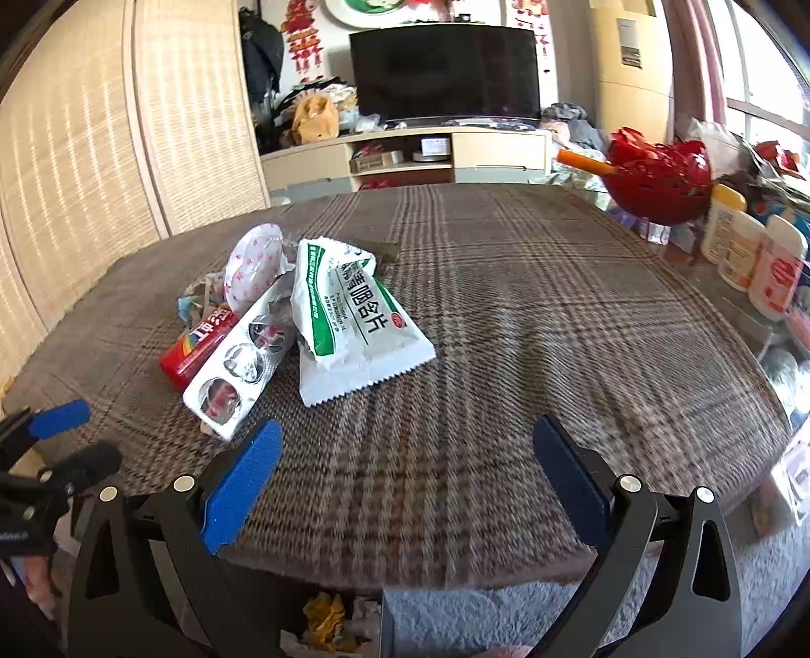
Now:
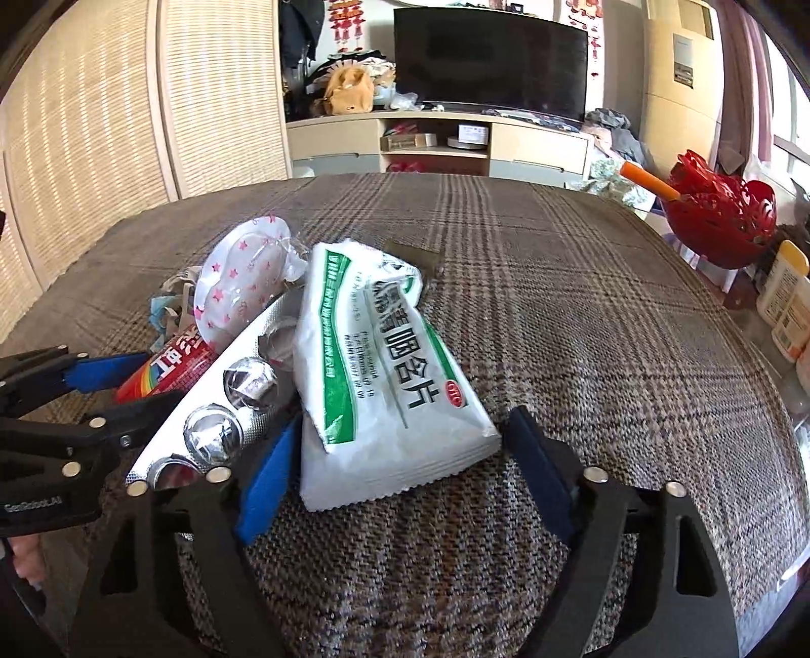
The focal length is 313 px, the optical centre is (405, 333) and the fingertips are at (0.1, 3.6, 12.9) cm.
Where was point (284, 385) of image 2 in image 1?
[289, 334]
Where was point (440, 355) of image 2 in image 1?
[387, 298]
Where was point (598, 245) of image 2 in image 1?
[533, 222]
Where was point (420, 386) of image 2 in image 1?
[375, 318]
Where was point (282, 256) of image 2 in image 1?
[279, 255]
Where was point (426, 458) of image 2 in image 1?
[382, 361]
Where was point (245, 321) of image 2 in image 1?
[257, 295]
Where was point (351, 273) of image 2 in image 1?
[325, 258]
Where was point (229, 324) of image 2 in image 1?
[247, 297]
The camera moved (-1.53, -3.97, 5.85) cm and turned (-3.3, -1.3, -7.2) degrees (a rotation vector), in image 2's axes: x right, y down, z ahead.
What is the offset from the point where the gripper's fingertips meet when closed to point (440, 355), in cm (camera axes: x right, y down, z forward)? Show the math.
Match in image 1: (387, 298)
Lens distortion: small
Without the rotation = (387, 298) rotated by (3.3, 1.3, 7.2) degrees = (400, 278)
Shift in y = 278 - 355 = -77 px
Pixels from centre = 278 - 333 = -55 px
Depth = (focal length * move down - pixels from centre * move ahead) / shift = (313 * (-3.97) - (-55) * 5.85) / (-77) = (-1242.61 - (-321.75)) / (-77) = -920.86 / (-77) = 12.0 cm
Right of the camera = (x - centre x) * depth / focal length = (440 - 405) * 12.0 / 313 = 1.3 cm
Down from the camera = (y - centre y) * depth / focal length = (355 - 333) * 12.0 / 313 = 0.8 cm
From the fingertips = (right, down, depth) - fingertips = (1.3, 0.8, 12.0) - (0.1, 3.6, 12.9) = (1.2, -2.8, -0.9) cm
Would the fingertips close on that exact spot? no
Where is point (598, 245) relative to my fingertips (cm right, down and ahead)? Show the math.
Match in image 1: (533, 222)
Lens distortion: too large to triangulate
Depth by eye ≈ 24.7 cm
Right of the camera ≈ 18.4 cm
Down from the camera ≈ -8.3 cm
From the fingertips = (right, down, depth) - fingertips = (18.4, -8.3, 24.7) - (0.1, 3.6, 12.9) = (18.3, -11.9, 11.8) cm
Would the fingertips close on that exact spot? no
